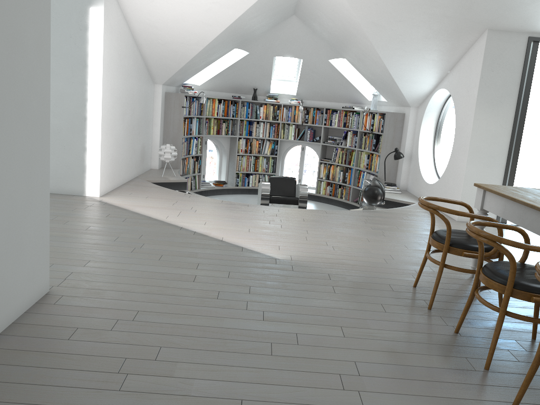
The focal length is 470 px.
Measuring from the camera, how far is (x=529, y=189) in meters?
3.84

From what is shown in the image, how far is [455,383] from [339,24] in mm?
5367

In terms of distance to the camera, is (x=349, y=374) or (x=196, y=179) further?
(x=196, y=179)

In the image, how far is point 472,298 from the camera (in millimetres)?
2824

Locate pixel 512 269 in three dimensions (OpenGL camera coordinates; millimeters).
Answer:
(1256, -419, -2424)

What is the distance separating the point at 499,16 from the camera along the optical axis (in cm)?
553

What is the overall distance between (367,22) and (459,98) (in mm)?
1741

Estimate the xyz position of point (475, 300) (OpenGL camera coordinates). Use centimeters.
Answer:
(153, -83, -347)

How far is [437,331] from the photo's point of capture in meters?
2.90

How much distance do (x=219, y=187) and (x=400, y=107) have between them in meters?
4.01

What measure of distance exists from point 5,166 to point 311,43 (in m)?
7.08

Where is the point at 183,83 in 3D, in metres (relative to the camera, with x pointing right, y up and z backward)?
(-1.64, 1.99, -8.83)

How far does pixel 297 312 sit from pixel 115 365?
119 cm

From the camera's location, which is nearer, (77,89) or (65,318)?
(65,318)

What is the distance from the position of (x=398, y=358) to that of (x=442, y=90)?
5.69 meters

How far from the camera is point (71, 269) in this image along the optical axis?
3372mm

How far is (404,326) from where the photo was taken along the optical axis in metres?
2.93

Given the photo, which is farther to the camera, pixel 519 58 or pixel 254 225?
pixel 519 58

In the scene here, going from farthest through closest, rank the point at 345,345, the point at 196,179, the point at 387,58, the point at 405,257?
the point at 196,179 > the point at 387,58 > the point at 405,257 > the point at 345,345

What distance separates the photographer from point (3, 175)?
2342mm

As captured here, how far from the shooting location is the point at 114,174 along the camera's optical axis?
6263mm

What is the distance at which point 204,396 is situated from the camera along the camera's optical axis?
2068 millimetres

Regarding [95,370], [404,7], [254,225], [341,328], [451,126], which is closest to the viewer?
[95,370]
